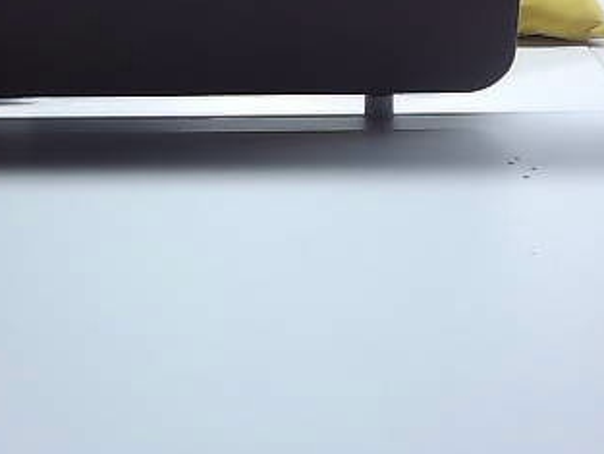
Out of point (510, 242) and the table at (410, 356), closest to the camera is the table at (410, 356).
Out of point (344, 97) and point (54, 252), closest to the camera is point (54, 252).
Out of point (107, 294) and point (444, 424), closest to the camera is point (444, 424).
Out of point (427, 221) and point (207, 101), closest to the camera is point (427, 221).
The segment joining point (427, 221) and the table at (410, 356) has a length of 140 mm.
